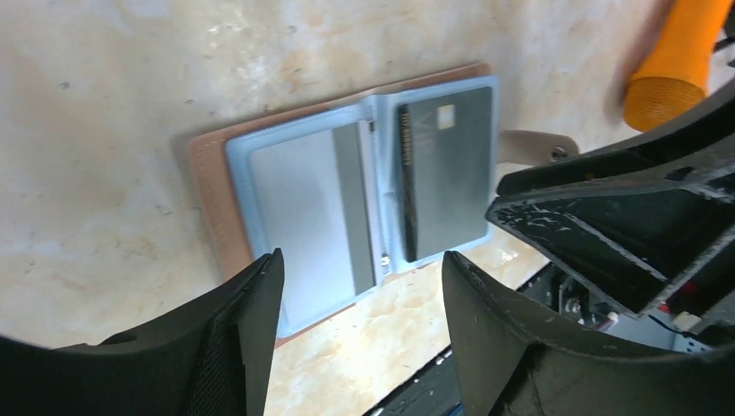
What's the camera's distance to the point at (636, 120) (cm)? Estimated at 31.5 cm.
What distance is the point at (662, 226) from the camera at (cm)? 16.9 cm.
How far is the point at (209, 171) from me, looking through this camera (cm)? Its depth is about 15.4 cm.
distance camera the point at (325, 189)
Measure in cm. 17.3 cm or so.
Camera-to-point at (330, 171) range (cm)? Roughly 17.2 cm.
